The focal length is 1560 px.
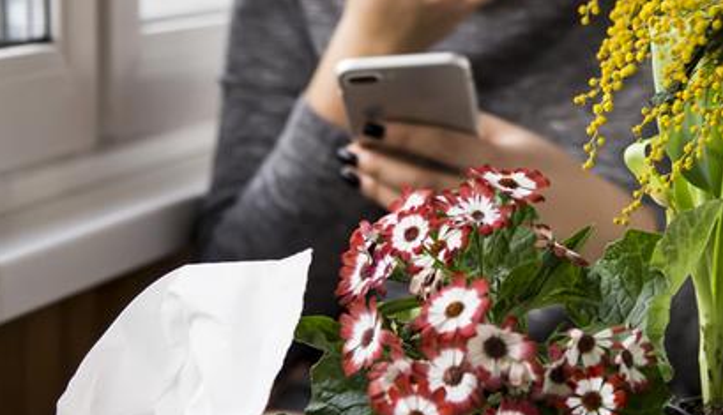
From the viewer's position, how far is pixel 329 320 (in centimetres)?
75

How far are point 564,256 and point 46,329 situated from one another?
30.4 inches

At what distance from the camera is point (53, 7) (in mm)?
1557

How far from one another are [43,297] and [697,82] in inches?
29.8

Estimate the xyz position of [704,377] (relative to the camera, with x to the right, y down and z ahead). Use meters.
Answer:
(0.19, 0.09, 0.85)

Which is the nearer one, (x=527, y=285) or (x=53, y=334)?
(x=527, y=285)

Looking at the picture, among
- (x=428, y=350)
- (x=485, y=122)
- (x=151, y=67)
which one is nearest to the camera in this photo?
(x=428, y=350)

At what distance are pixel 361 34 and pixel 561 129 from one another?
0.20 m

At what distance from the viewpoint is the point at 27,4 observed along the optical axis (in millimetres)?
1547

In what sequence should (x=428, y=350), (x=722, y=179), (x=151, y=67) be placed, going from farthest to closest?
(x=151, y=67) > (x=722, y=179) > (x=428, y=350)

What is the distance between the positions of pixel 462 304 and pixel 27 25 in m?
0.97

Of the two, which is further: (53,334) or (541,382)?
(53,334)

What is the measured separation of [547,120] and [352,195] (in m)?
0.19

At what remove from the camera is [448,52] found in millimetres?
1477

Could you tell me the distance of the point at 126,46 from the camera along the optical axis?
1680 mm

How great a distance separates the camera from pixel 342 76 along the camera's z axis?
1343 mm

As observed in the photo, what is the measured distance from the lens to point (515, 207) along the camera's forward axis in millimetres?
739

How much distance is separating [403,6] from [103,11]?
394 millimetres

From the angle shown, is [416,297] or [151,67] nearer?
[416,297]

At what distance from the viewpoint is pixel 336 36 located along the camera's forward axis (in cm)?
145

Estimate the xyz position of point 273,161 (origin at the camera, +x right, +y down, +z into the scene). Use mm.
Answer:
(-82, -43, 1449)

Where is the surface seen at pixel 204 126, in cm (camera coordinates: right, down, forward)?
(-19, -10, 187)

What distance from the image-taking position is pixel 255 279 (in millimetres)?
709
